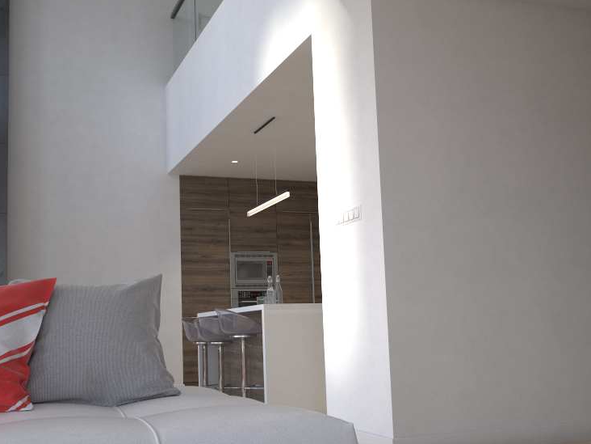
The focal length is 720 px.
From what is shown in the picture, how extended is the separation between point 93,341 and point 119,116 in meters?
6.31

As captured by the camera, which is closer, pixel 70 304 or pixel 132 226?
pixel 70 304

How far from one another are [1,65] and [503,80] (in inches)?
213

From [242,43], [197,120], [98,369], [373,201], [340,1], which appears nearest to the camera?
[98,369]

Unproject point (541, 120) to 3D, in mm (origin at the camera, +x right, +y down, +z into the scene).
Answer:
(1400, -574, 4217)

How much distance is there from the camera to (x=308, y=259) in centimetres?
880

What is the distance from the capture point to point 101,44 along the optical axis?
26.9 feet

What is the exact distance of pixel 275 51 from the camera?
515 centimetres

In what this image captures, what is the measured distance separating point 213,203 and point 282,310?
3.36 meters

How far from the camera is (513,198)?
405 cm

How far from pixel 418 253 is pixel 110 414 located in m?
2.15

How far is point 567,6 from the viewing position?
441 centimetres

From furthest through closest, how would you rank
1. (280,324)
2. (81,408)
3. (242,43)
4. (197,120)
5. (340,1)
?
(197,120), (242,43), (280,324), (340,1), (81,408)

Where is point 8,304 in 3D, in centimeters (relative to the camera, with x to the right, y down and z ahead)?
(-87, 25, 212)

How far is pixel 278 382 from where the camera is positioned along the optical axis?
17.0ft

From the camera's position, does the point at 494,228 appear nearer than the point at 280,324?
Yes

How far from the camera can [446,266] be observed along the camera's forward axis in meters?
3.81

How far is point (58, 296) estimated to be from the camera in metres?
2.28

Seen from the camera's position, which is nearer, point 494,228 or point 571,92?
point 494,228

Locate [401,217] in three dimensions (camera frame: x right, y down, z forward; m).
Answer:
(0.55, -0.02, 3.75)

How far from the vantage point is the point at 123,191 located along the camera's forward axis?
26.3ft

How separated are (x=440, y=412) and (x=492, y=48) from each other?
2.03m

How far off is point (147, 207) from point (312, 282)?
220cm
